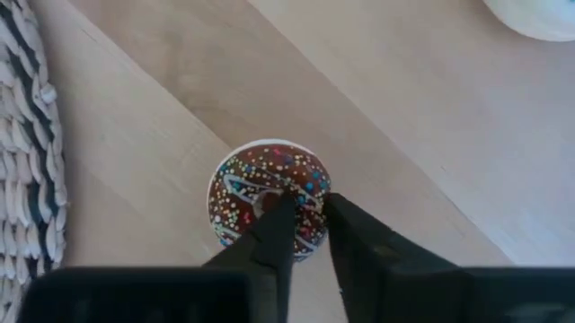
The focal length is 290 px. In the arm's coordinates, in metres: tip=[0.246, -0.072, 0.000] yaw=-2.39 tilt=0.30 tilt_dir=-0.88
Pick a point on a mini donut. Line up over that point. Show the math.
Mini donut: at (270, 166)
Where the gripper would land: (314, 209)
Error right in the picture ≈ -0.016 m
Error up in the picture ≈ 0.016 m
Picture right, in the arm's axes = (cos(yaw), sin(yaw)) = (cos(-2.39), sin(-2.39)) = (-0.731, -0.683)
Picture up, in the arm's axes = (-sin(yaw), cos(yaw)) = (0.683, -0.731)
Move = error right * picture right + error up * picture up = -0.016 * (-0.731, -0.683) + 0.016 * (0.683, -0.731) = (0.023, -0.001) m
Goal = tip + move = (0.246, -0.072) + (0.023, -0.001) = (0.269, -0.073) m
Distance to move = sqrt(0.023^2 + (-0.001)^2) = 0.023 m
Lined up before the move (within 0.02 m)? 0.023 >= 0.02, so no
